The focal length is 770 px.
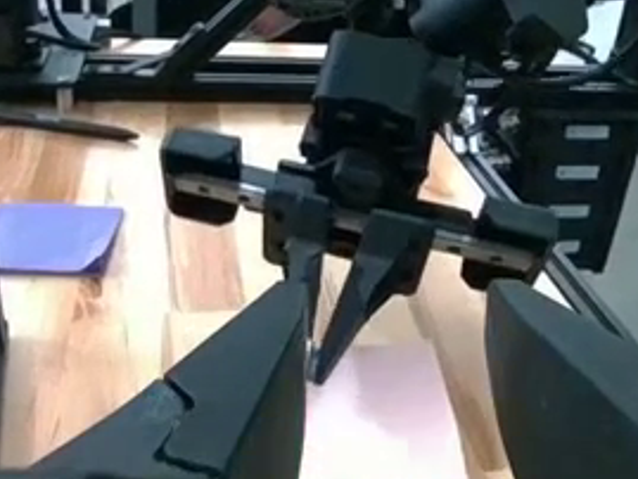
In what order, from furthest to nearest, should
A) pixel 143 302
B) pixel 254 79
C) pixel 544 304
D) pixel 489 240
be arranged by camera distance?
pixel 254 79, pixel 143 302, pixel 489 240, pixel 544 304

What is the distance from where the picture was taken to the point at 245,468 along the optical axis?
0.217ft

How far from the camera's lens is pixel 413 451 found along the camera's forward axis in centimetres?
33.4

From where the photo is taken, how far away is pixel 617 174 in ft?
2.51

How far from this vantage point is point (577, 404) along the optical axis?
0.08 m

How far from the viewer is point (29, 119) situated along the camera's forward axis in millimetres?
597

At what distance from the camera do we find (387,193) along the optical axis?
14.04 inches

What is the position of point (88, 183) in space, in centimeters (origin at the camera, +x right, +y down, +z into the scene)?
(-15.6, -3.9, 52.5)

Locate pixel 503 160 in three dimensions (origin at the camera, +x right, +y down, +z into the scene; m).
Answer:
(0.185, -0.080, 0.760)

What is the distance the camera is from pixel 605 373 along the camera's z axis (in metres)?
0.08

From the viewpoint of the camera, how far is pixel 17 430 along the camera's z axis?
0.33m

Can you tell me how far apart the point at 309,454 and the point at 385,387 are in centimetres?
5.7

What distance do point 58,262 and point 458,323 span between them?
0.22m

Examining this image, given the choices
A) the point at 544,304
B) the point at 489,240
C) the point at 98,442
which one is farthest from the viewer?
the point at 489,240

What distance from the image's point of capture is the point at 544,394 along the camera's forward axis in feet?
0.28

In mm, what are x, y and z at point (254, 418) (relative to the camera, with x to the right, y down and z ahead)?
(-6, 16, 70)

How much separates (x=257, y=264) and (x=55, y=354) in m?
0.13

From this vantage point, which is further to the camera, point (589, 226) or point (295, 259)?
point (589, 226)

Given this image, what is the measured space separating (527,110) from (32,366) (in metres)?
0.52

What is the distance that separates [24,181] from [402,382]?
29.8cm

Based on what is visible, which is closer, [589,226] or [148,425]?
[148,425]

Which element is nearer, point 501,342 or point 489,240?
point 501,342

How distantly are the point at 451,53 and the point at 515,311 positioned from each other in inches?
11.34
